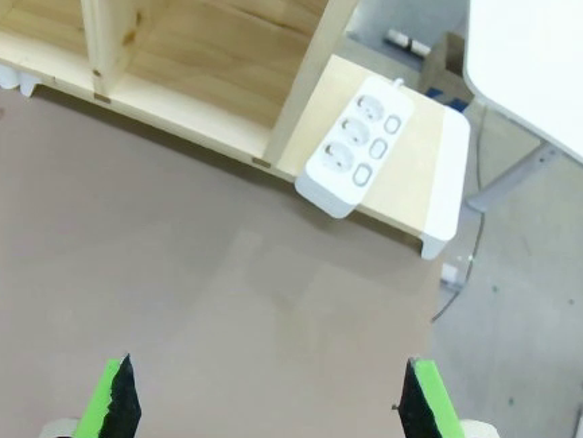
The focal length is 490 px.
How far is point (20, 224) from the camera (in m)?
0.510
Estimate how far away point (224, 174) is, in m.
0.576
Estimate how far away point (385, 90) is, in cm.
54.9
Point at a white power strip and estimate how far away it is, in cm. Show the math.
Location: (339, 170)
Edges: (333, 125), (384, 161)
Apparent size = √((384 − 333)² + (161 − 125)²) = 62 px
True size ≈ 6.8 cm
Distance = focal length × true size / apparent size = 490 × 6.8 / 62 = 53.7 cm
